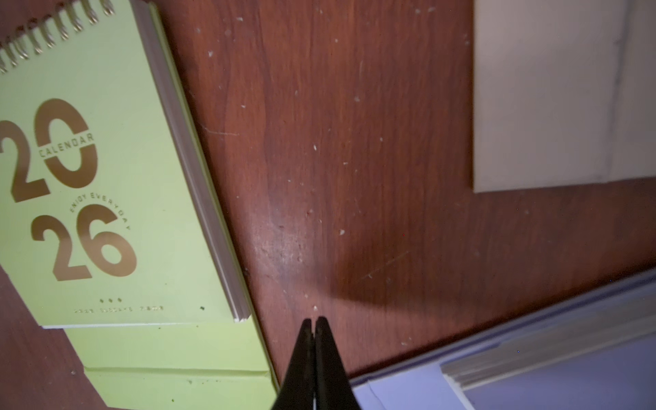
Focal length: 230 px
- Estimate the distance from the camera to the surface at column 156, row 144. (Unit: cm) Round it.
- Approximately 10 cm.
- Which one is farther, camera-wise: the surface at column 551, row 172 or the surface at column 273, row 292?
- The surface at column 273, row 292.
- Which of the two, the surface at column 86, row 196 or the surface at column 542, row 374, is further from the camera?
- The surface at column 86, row 196.
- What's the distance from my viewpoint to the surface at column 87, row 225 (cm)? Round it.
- Approximately 12 cm.
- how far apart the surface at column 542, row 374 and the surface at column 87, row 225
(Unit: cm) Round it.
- Approximately 21 cm.
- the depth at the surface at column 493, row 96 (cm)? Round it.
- Approximately 8 cm.
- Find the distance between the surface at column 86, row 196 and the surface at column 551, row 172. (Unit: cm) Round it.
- Approximately 20 cm.
